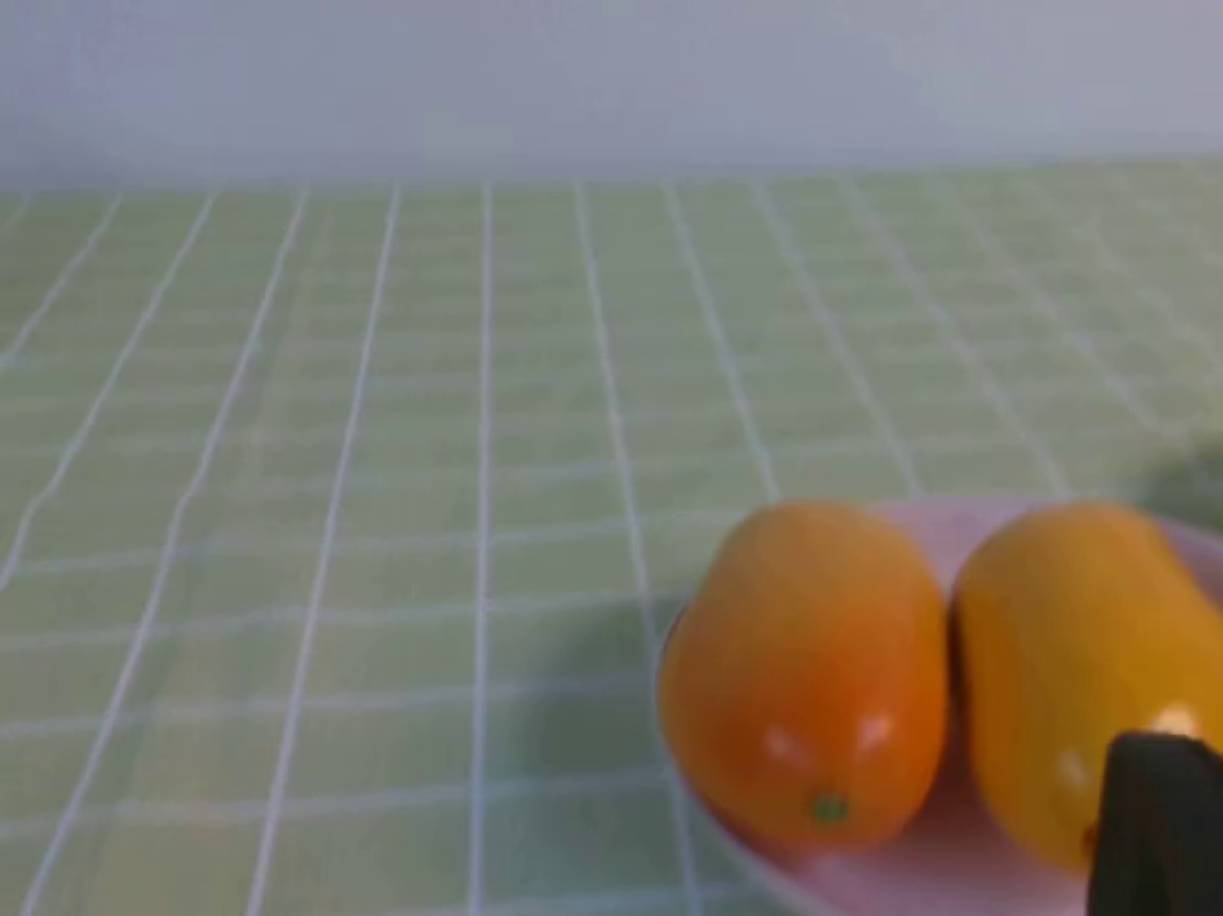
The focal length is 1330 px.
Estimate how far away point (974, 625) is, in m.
0.305
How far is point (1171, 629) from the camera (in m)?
0.281
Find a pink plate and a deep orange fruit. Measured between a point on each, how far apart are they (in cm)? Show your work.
Pink plate: at (945, 906), depth ≈ 29.2 cm
Deep orange fruit: at (803, 669), depth ≈ 27.4 cm
Difference in the image plane ≈ 6.2 cm
Depth difference = 29.2 - 27.4 = 1.8 cm
Total distance = √(difference in the image plane² + depth difference²) = √(6.2² + 1.8²) = 6.5 cm
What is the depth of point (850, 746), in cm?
26.3
